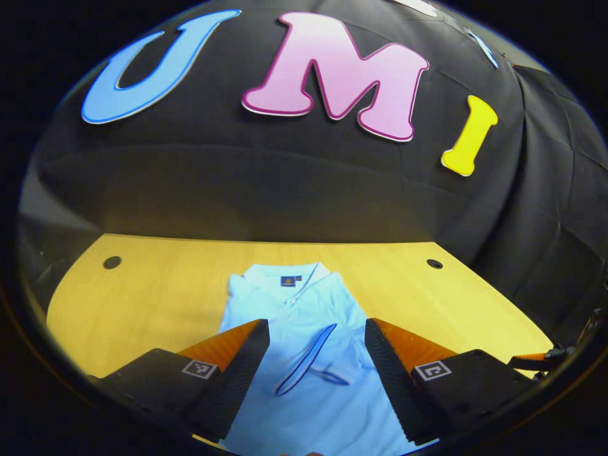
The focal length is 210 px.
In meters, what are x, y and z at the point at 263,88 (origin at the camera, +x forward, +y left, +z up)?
(0.249, 0.072, 0.250)

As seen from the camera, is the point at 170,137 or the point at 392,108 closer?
the point at 170,137

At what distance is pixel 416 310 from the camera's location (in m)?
0.316

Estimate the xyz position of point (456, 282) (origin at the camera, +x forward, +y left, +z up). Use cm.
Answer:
(40.4, -39.2, -16.1)

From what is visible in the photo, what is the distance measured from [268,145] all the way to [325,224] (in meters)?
0.245

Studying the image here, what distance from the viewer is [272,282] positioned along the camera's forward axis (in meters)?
0.355

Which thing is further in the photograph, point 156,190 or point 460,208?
point 460,208

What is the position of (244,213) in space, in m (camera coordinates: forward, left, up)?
(0.418, 0.125, 0.034)

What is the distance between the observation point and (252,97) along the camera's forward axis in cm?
25.5

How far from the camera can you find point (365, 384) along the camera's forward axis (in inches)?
6.75

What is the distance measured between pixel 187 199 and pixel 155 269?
17.1 centimetres

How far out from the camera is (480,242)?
1.983 feet

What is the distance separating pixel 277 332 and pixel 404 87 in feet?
1.802

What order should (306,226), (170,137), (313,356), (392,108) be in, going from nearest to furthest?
(313,356) < (170,137) < (392,108) < (306,226)

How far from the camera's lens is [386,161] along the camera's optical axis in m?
0.388

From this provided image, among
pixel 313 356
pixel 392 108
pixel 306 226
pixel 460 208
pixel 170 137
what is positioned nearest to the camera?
pixel 313 356

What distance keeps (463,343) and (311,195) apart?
17.72 inches

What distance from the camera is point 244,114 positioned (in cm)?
27.4

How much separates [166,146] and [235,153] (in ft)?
0.446

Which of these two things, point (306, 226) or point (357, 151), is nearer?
point (357, 151)

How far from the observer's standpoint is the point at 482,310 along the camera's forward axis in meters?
0.296

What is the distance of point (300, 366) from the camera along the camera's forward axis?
199 mm

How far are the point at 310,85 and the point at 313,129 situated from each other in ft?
0.309
